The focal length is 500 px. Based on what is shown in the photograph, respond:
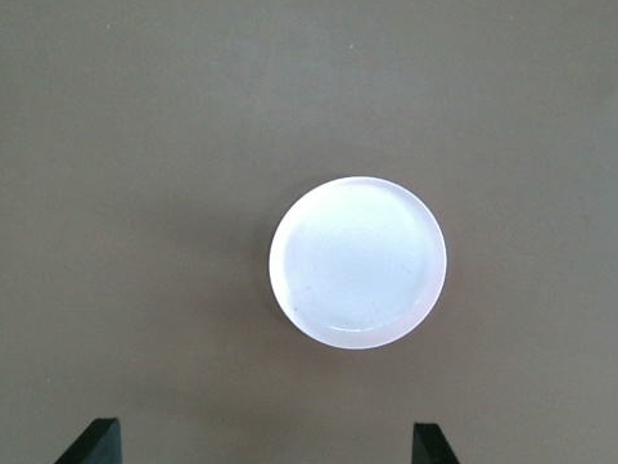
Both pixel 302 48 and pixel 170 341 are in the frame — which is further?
pixel 170 341

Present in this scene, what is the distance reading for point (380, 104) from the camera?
1.676ft

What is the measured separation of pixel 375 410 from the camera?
0.556 m

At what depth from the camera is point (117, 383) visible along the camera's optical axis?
21.34 inches

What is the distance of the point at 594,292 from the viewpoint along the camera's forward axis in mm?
544

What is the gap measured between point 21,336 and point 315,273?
32.8 centimetres

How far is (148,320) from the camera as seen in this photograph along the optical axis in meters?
0.533

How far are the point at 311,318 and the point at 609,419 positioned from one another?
1.210 ft

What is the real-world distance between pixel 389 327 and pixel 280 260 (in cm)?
14.0

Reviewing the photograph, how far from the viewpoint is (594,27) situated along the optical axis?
0.503 metres

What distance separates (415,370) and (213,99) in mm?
363

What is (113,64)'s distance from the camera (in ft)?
1.626

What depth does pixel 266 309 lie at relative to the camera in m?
0.536

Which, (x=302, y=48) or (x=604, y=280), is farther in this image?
(x=604, y=280)

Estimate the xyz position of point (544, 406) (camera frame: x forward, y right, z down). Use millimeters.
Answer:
(561, 270, 201)

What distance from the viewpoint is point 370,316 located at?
0.540m

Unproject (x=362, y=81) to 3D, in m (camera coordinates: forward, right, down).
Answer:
(0.507, 0.054, -0.151)

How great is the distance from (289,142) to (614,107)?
336 mm

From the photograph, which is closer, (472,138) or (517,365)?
(472,138)

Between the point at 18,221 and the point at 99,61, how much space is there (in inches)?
7.34

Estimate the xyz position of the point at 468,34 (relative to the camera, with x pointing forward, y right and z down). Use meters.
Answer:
(0.501, 0.158, -0.196)
